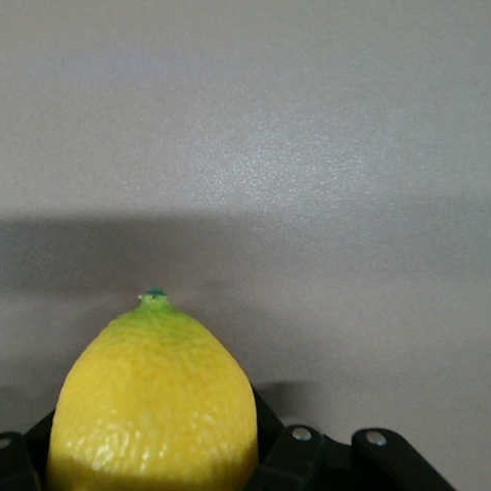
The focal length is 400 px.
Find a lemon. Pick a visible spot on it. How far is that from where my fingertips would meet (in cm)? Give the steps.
Where the fingertips would meet: at (167, 391), depth ≈ 16.4 cm
Lemon: at (155, 414), depth ≈ 9.2 cm
Ahead = object depth − fingertip depth = 9.2 − 16.4 = -7.2 cm
Right of the fingertips ≈ 0.2 cm
Down from the fingertips ≈ -2.1 cm
Total distance = √(ahead² + right² + down²) = √((-7.2)² + 0.2² + (-2.1)²) = 7.5 cm
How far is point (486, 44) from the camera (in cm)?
13.9
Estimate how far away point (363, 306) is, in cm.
14.7
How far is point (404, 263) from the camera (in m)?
0.146
